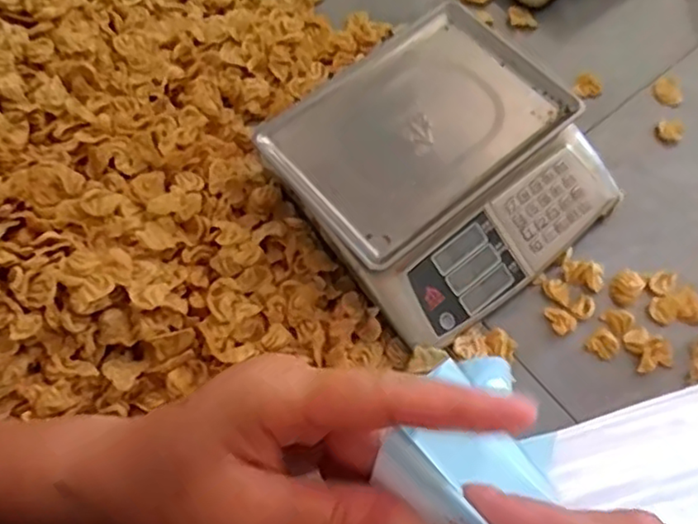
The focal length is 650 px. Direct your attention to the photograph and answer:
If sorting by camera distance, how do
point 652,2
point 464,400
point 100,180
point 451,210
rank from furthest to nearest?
point 652,2 → point 100,180 → point 451,210 → point 464,400

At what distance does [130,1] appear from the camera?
3.186 feet

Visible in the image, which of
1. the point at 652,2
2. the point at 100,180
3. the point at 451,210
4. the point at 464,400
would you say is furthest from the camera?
the point at 652,2

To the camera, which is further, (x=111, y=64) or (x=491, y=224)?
(x=111, y=64)

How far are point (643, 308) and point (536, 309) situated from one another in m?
0.128

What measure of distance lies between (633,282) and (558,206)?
0.129 metres

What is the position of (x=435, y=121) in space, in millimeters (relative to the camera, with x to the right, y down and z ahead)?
(108, -173, 802)

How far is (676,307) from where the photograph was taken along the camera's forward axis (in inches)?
30.53

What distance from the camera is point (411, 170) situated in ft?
2.558

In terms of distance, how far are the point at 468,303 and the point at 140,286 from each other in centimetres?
38.1

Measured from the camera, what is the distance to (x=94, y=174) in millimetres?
824

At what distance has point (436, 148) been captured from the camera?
0.790 m

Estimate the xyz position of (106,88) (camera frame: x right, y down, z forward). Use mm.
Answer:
(-324, -233, 886)

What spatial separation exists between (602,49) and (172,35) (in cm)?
64.4

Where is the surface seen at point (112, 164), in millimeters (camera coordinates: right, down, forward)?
(-296, -121, 825)

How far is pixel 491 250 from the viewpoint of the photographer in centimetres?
77.7

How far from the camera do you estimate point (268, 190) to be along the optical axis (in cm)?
83.8

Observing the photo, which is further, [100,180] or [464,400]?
[100,180]

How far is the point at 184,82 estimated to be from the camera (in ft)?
3.022

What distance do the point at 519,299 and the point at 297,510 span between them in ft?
2.099

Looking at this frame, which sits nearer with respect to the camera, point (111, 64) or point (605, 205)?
point (605, 205)

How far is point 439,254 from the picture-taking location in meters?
0.758

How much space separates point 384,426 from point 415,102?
0.659 metres
